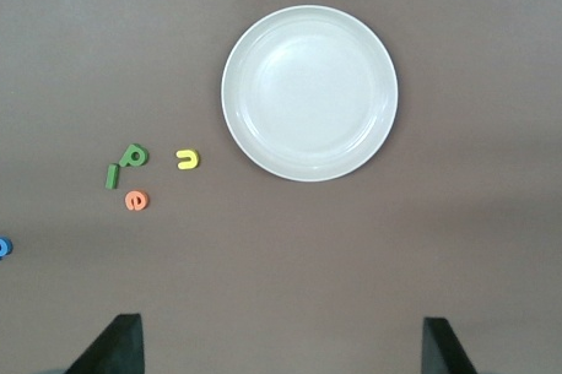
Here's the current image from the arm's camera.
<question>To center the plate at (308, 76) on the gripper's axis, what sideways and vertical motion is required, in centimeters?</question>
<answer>0.3cm to the right, 10.5cm up</answer>
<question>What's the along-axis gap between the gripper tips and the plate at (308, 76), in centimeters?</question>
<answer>about 40.2cm</answer>
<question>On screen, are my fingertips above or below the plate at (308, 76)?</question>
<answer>below</answer>
